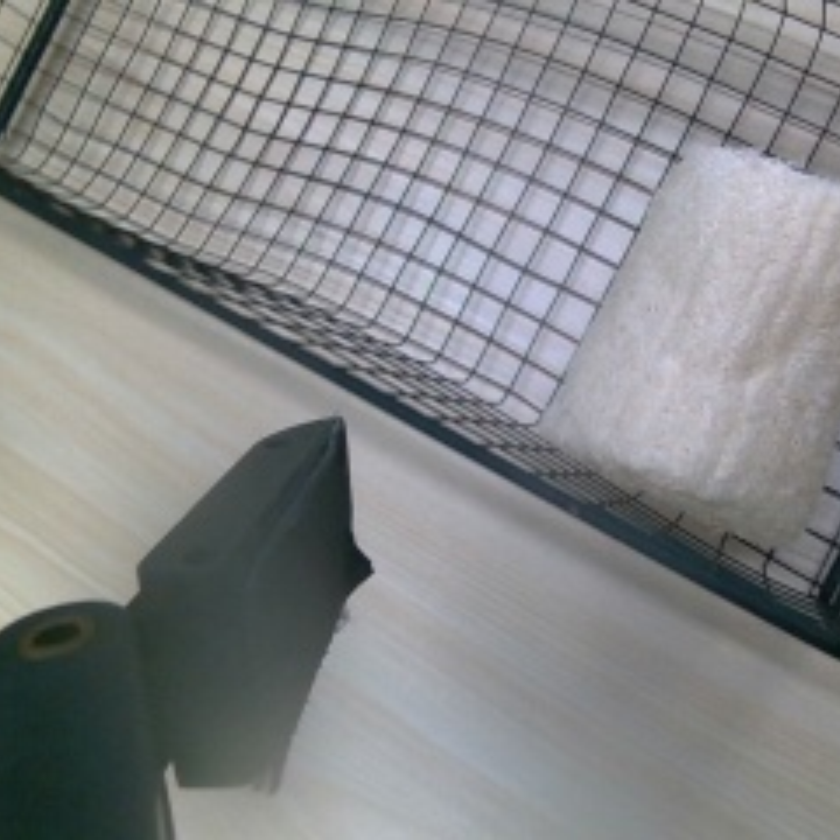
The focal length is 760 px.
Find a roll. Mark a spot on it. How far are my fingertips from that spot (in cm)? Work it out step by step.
Where the fingertips would meet: pixel (594, 463), depth ≈ 11.2 cm
Roll: pixel (733, 369), depth ≈ 15.6 cm
Forward = object depth − fingertip depth = 15.6 − 11.2 = 4.4 cm
Right of the fingertips ≈ 3.2 cm
Down from the fingertips ≈ -1.7 cm
Total distance = √(forward² + right² + down²) = √(4.4² + 3.2² + (-1.7)²) = 5.7 cm
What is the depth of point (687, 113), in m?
0.23
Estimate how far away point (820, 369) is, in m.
0.16
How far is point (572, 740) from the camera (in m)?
0.22
